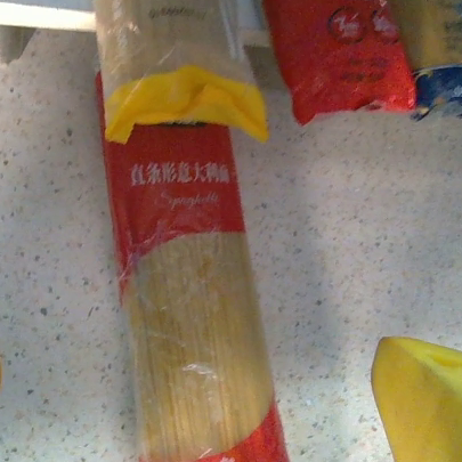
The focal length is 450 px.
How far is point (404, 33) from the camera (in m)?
0.278
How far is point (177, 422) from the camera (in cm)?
21.8
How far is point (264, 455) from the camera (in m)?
0.229
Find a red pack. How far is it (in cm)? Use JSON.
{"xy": [339, 49], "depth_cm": 22.7}
